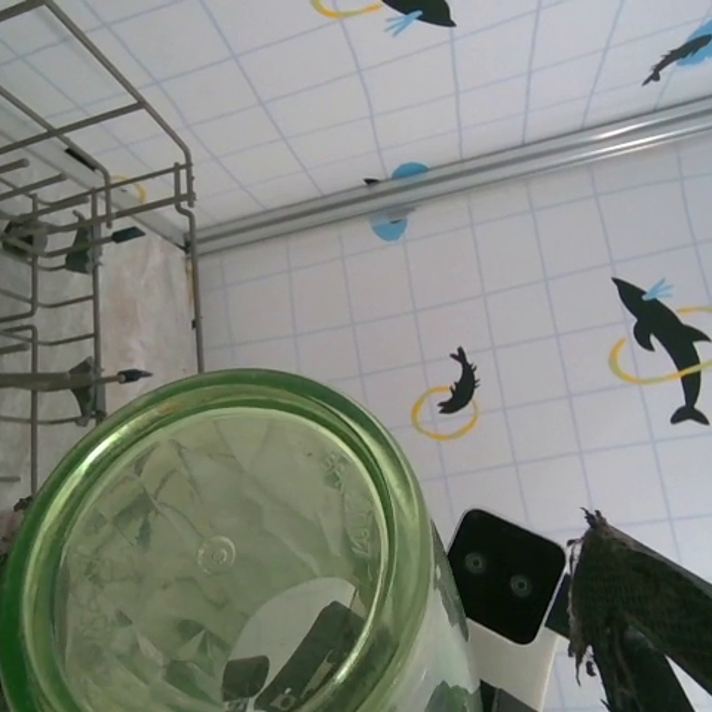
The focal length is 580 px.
The Euclidean distance from the gripper fingertips to the rack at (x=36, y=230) is 40.4 cm.
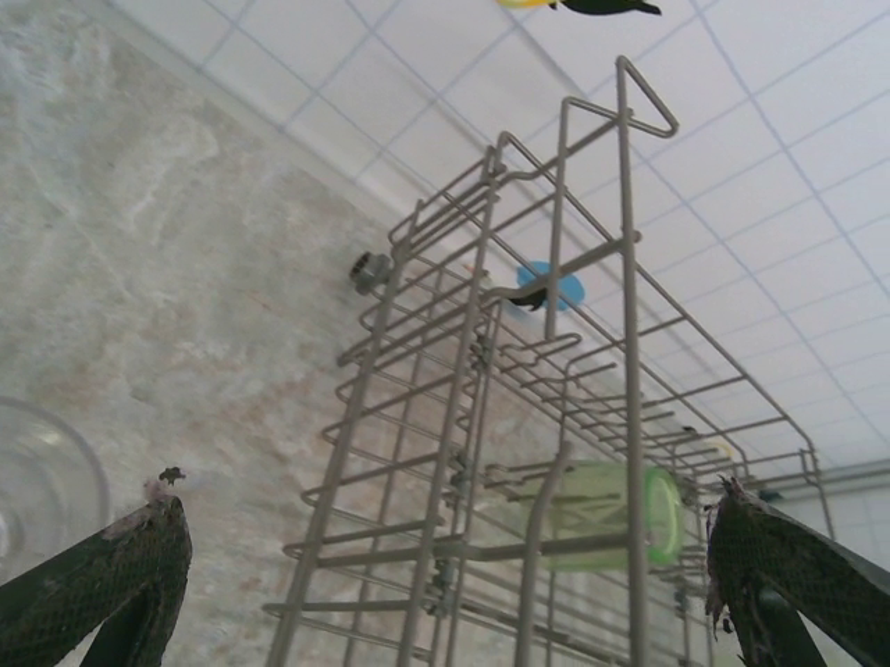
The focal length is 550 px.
The Euclidean distance from the gripper fingertips to the rack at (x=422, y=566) is 10.8 cm.
